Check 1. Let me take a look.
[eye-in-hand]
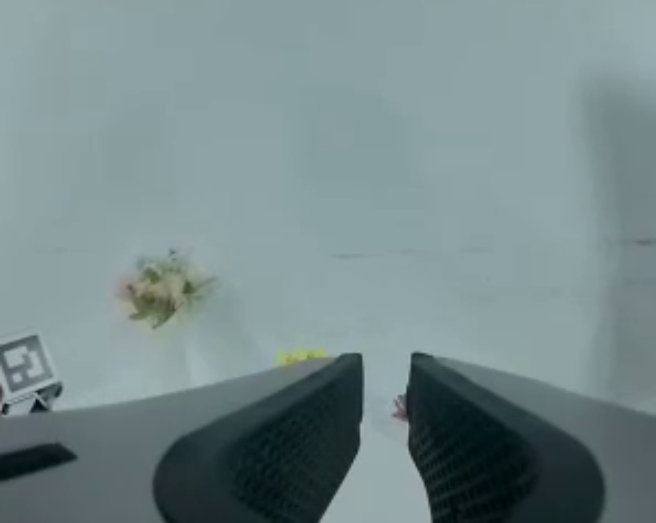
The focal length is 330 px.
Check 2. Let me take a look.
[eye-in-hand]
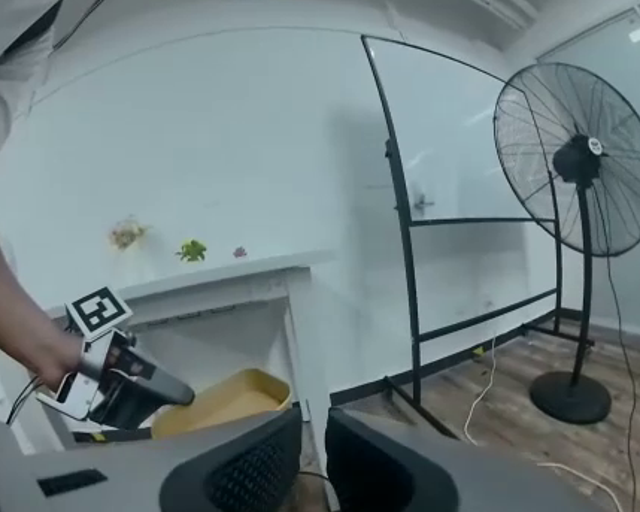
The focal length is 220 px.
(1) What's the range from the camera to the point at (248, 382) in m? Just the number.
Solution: 0.286
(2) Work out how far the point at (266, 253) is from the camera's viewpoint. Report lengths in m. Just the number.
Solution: 0.983
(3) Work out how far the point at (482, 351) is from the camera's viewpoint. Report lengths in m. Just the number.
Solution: 1.202
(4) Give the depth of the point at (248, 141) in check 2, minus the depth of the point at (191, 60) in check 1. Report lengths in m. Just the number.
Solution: 0.290
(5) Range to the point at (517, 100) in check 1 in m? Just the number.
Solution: 0.627
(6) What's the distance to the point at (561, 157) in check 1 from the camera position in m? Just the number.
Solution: 0.625
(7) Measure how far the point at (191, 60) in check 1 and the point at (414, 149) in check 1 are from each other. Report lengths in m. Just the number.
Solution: 0.589
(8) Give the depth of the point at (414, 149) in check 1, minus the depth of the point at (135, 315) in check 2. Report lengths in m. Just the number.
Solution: 0.310
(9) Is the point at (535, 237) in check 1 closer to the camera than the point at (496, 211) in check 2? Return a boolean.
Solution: true
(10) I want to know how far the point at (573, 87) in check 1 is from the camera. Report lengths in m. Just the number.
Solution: 0.605
